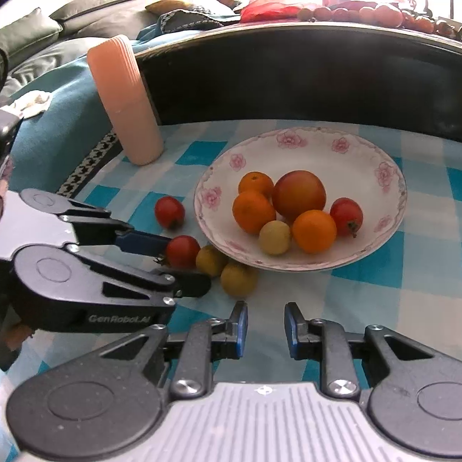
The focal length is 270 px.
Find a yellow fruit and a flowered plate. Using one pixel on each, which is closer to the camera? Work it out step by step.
Yellow fruit: at (273, 236), depth ≈ 19.0 cm
Flowered plate: at (352, 169), depth ≈ 24.8 cm
Depths: 19.0 < 24.8
Closer to the camera: yellow fruit
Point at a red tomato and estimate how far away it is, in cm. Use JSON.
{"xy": [346, 212], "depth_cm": 18.9}
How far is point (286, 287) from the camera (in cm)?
19.7
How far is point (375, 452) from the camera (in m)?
0.035
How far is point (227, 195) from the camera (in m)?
0.250
